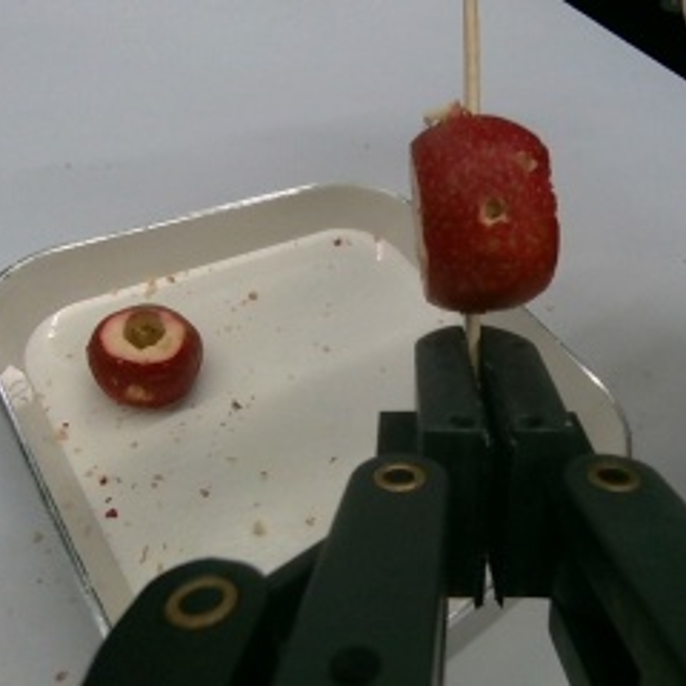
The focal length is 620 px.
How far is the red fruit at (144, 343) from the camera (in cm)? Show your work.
Actual span ~ 2.8 cm
Opposite edges: (144, 307), (144, 407)
Span in pixels = 407 - 307 = 100 px
Distance from the camera = focal length * actual span / span in pixels = 620 * 2.8 / 100 = 17.4 cm
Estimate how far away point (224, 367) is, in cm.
18.9
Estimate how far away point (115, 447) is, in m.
0.16
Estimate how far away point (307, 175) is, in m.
0.27
